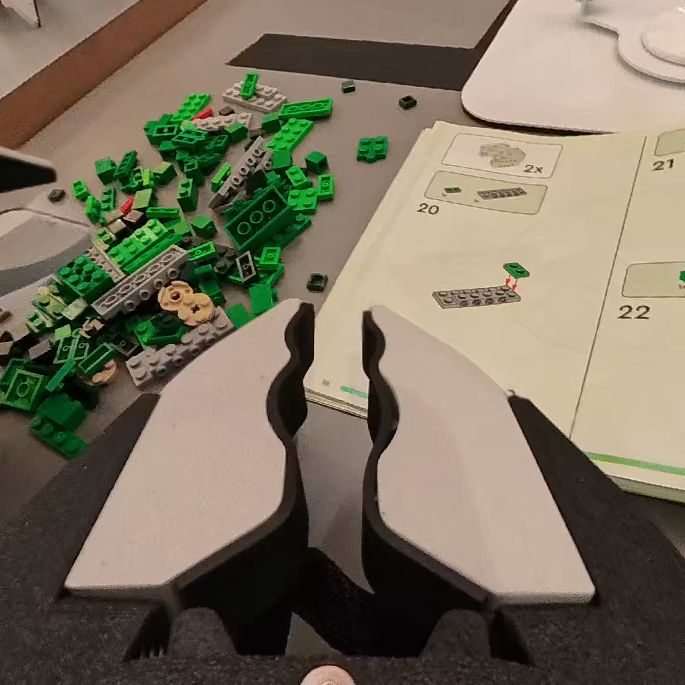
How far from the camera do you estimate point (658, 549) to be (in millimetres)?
68

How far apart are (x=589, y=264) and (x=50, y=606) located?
0.205 m

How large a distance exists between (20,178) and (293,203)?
0.122 metres

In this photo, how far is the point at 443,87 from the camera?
1.021 feet

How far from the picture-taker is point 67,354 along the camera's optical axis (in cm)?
22.7

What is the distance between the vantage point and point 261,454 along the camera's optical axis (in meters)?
0.081

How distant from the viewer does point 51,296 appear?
246 millimetres

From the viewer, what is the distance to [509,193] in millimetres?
244

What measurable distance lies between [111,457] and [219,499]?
0.021m

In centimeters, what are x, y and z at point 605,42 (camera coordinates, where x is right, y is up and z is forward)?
(15.1, 17.4, 30.0)

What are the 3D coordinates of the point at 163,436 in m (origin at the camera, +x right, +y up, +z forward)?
(-0.030, -0.016, 0.084)

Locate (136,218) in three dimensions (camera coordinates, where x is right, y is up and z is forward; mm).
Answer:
(-112, 67, 273)

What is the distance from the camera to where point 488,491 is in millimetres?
76

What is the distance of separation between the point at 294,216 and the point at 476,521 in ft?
0.660

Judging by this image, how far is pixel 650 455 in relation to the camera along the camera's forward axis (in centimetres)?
14.7

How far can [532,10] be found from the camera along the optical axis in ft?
1.104
